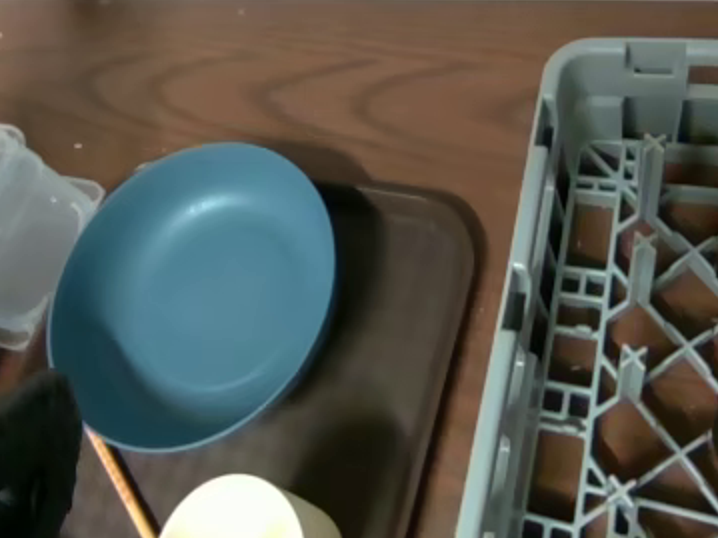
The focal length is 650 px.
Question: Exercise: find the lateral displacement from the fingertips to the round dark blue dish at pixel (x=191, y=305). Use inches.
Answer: 5.5 left

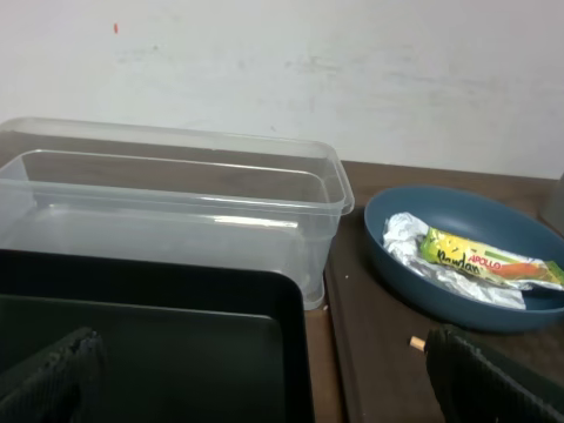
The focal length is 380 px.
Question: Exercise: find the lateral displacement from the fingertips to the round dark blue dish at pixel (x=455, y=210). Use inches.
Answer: 8.8 right

